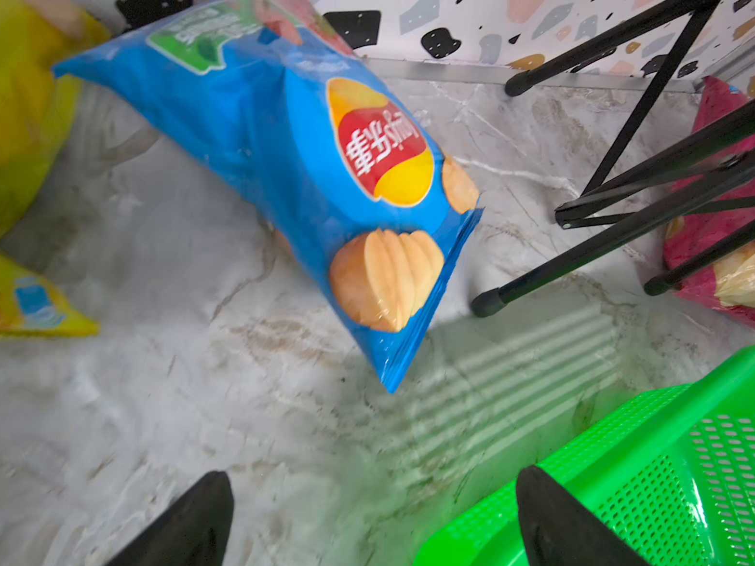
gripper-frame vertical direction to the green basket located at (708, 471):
down
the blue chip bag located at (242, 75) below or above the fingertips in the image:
above
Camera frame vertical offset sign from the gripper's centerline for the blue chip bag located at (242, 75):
up
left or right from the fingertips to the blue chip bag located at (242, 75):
left
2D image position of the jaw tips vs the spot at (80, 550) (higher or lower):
higher
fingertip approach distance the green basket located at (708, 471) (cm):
13.8
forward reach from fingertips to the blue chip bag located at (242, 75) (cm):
11.3
